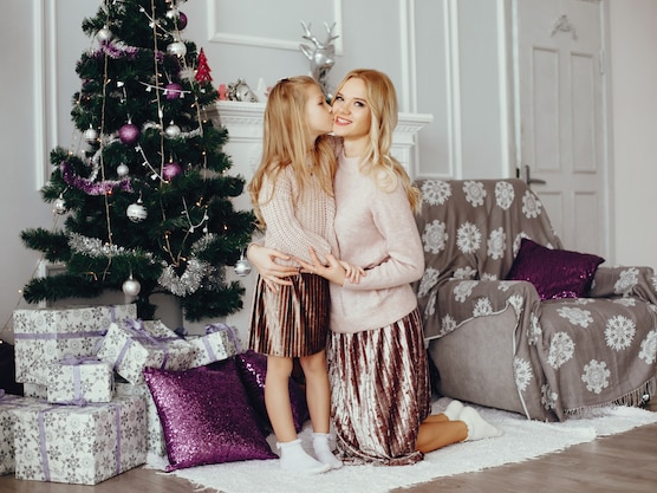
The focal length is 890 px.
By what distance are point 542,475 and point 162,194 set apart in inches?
60.7

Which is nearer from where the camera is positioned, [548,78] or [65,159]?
[65,159]

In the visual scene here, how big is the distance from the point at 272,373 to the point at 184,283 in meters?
0.68

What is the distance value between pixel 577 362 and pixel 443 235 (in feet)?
2.78

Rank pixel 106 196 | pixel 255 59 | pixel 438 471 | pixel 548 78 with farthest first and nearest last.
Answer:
pixel 548 78
pixel 255 59
pixel 106 196
pixel 438 471

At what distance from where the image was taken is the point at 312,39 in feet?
13.3

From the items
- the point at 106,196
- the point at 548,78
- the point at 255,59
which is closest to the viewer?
the point at 106,196

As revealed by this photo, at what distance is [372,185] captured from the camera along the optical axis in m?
2.59

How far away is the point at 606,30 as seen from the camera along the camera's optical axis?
563 cm

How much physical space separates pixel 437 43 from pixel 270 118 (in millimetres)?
2440

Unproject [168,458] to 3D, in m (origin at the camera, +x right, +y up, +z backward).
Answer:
(-0.49, -0.65, -2.74)

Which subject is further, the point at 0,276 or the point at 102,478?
the point at 0,276

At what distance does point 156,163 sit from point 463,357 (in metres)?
1.36

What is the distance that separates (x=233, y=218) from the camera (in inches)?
129

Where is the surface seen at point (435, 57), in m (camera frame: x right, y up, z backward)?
(0.58, 1.02, -4.77)

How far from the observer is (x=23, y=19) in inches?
133

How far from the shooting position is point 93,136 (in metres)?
3.08

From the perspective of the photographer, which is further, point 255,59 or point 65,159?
point 255,59

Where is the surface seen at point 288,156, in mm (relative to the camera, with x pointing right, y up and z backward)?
(-114, 258, -2561)

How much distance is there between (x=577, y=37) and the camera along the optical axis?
5482mm

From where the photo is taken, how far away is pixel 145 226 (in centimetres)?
312

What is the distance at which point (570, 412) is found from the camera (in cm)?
321

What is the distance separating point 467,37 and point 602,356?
231cm
